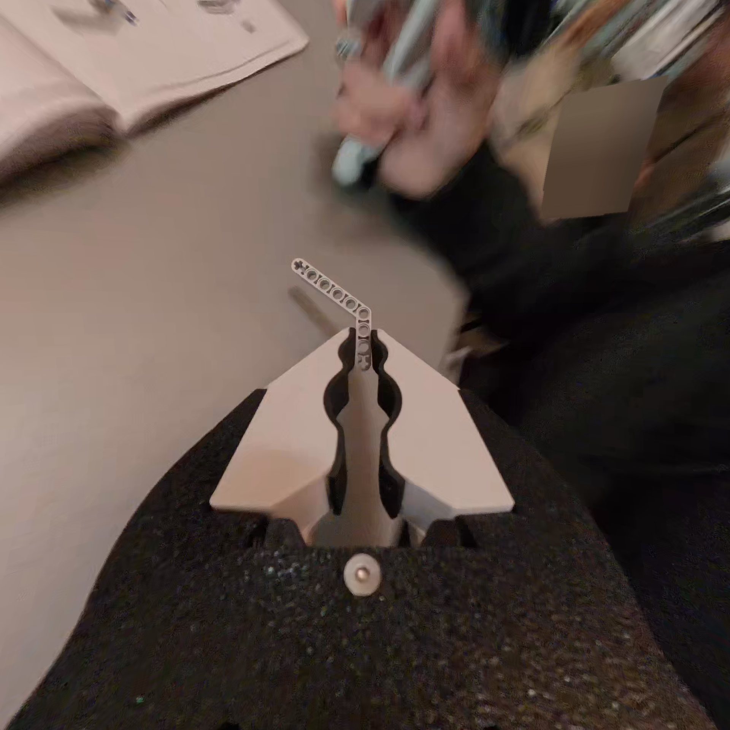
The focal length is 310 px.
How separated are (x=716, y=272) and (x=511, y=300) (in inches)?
5.41

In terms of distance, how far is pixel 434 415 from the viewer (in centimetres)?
8.7

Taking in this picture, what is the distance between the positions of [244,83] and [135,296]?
166mm

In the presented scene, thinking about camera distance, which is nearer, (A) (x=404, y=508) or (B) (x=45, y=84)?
(A) (x=404, y=508)

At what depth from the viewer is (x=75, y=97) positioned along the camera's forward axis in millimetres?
112

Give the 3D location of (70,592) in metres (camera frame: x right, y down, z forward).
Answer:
(-0.089, 0.069, 0.092)

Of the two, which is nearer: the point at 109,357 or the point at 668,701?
the point at 668,701

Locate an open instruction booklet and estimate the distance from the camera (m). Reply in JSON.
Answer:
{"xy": [138, 59], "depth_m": 0.150}

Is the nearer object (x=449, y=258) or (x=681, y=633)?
(x=681, y=633)

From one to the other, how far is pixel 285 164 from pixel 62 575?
22.2 centimetres

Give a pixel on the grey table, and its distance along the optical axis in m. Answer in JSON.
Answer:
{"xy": [158, 315], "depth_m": 0.129}

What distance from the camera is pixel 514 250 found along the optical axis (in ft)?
0.840

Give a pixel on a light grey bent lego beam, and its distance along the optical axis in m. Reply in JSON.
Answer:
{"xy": [336, 292], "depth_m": 0.156}

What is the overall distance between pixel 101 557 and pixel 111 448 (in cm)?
3.4

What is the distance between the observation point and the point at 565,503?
2.56 inches

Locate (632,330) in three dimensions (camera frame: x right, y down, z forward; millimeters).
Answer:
(197, -25, 226)

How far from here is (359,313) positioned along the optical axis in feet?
0.501

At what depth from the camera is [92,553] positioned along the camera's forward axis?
98 millimetres

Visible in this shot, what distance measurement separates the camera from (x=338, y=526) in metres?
0.153

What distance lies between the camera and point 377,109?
166mm
